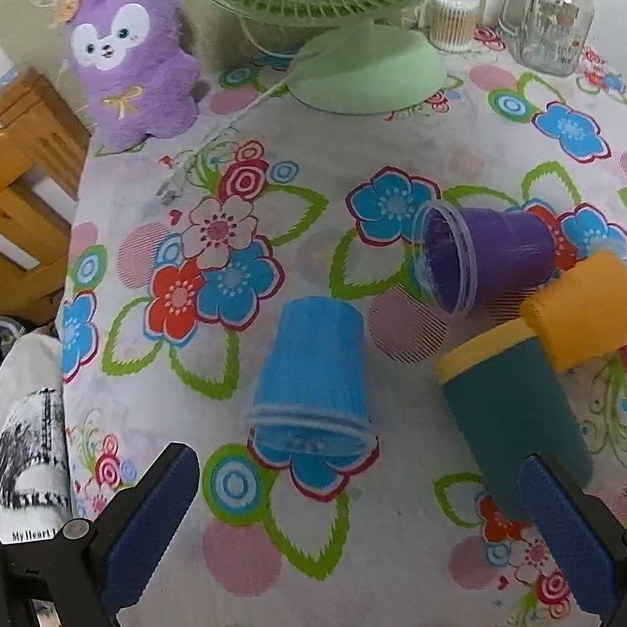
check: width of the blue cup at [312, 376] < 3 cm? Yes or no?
No.
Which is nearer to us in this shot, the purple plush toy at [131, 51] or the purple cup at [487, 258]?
The purple cup.
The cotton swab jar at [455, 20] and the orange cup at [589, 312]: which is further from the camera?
The cotton swab jar.
